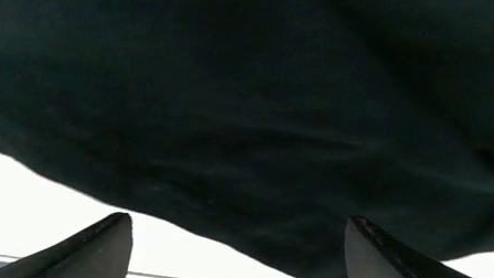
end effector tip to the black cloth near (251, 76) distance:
5.6 cm
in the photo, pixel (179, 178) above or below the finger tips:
above
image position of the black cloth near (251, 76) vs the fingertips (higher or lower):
higher
